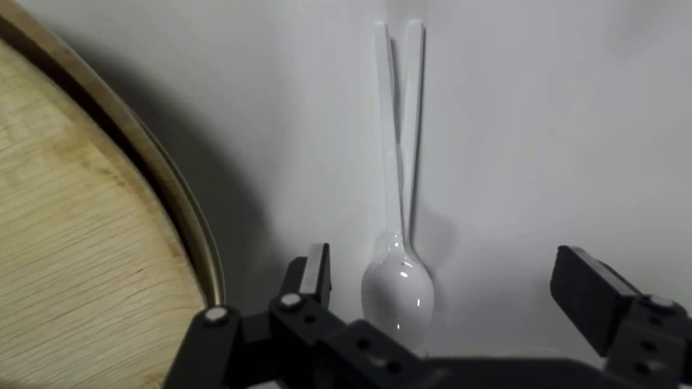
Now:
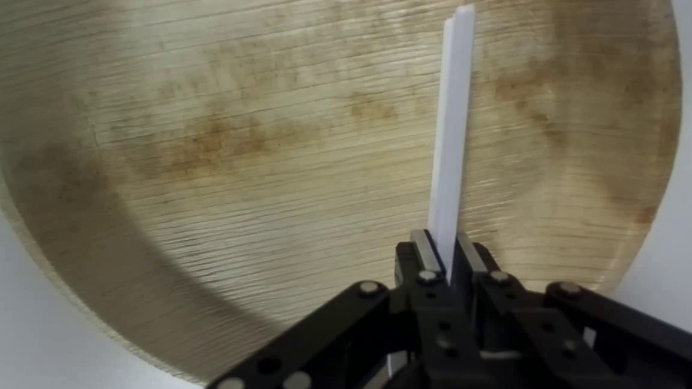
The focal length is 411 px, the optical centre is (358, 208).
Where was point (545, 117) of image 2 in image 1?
[109, 171]
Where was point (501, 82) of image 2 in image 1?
[57, 149]
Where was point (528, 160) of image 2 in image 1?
[123, 208]
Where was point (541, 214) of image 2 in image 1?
[159, 250]
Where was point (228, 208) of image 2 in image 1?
out of view
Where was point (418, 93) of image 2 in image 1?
[2, 169]
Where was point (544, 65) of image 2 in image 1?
[76, 130]
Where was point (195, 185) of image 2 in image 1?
out of view
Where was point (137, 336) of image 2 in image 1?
out of view
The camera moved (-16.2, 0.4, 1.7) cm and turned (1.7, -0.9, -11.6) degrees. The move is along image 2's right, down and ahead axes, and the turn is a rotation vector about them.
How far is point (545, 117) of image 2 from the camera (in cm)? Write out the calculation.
Same point in image 1: (109, 171)
Lens distortion: small
With the camera's turn undone = (109, 171) rotated by (-1.7, 0.9, 11.6) degrees = (130, 135)
Shift in x = 130 - 545 = -415 px
Pixels from centre = 130 - 358 = -228 px
Depth = (focal length * move right - pixels from centre * move ahead) / shift = (411 * (-16.2) - (-228) * 1.7) / (-415) = (-6658.2 - (-387.6)) / (-415) = -6270.6 / (-415) = 15.1 cm
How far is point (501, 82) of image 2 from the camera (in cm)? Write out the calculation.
Same point in image 1: (57, 149)
Lens distortion: small
With the camera's turn undone = (57, 149) rotated by (-1.7, 0.9, 11.6) degrees = (85, 104)
Shift in x = 85 - 501 = -416 px
Pixels from centre = 85 - 358 = -273 px
Depth = (focal length * move right - pixels from centre * move ahead) / shift = (411 * (-16.2) - (-273) * 1.7) / (-416) = (-6658.2 - (-464.1)) / (-416) = -6194.1 / (-416) = 14.9 cm
